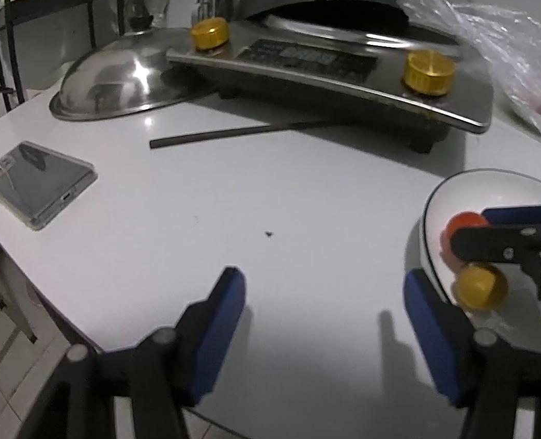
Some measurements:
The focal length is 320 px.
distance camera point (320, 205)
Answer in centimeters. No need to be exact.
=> Estimated at 21 centimeters.
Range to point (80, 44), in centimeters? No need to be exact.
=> 77 centimeters, roughly.
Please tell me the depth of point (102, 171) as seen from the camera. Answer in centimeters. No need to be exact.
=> Roughly 25 centimeters from the viewpoint.
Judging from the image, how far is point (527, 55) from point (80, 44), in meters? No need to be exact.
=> Somewhere around 1.14 meters.
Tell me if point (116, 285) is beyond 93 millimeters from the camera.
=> Yes.
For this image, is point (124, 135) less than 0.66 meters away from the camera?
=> Yes.
